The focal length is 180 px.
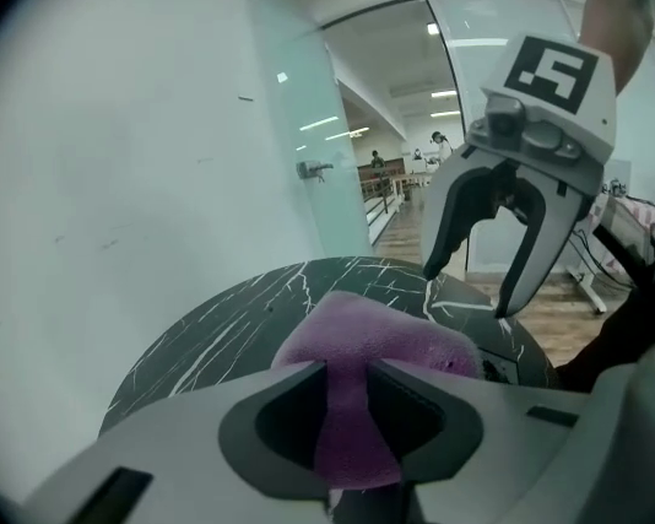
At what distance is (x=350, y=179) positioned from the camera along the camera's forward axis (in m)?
1.333

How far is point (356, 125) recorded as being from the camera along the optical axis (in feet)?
12.754

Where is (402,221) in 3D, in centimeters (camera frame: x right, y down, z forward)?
(131.4, -72.9, 305.3)

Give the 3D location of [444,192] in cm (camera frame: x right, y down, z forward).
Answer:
(8.7, -5.4, 11.9)

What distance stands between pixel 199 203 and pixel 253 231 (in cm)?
23.0

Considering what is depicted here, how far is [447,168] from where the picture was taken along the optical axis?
0.120 meters

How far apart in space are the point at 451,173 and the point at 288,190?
2.893 feet

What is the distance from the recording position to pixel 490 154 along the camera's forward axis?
0.096m

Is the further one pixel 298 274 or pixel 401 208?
pixel 401 208

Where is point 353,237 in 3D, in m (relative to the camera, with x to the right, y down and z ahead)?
(0.190, -0.181, 1.332)

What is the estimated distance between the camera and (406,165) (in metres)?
3.697

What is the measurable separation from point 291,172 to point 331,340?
38.06 inches

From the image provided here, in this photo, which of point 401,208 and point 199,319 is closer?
point 199,319

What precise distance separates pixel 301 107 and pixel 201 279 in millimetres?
1036

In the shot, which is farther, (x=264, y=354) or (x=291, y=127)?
(x=291, y=127)

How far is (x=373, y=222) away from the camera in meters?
2.970

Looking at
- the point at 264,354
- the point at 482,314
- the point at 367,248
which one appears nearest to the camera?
the point at 482,314

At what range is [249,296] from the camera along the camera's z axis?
0.482 metres

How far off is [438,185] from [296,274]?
45.3cm

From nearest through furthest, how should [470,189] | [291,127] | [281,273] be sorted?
[470,189] → [281,273] → [291,127]

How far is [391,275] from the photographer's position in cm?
39.1

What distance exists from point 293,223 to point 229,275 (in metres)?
0.415

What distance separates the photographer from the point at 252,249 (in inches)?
28.35
